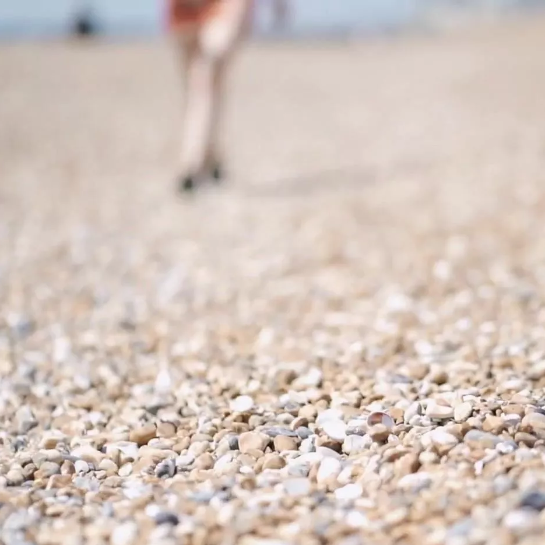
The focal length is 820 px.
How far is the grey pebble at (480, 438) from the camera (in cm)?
293.6
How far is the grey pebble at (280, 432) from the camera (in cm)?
322.1
